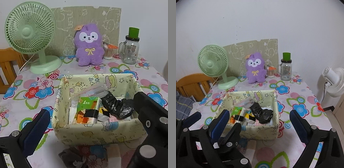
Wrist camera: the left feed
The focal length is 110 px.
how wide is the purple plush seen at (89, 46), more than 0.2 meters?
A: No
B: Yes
A
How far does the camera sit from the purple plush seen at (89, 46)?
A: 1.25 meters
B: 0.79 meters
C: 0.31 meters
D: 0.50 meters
D
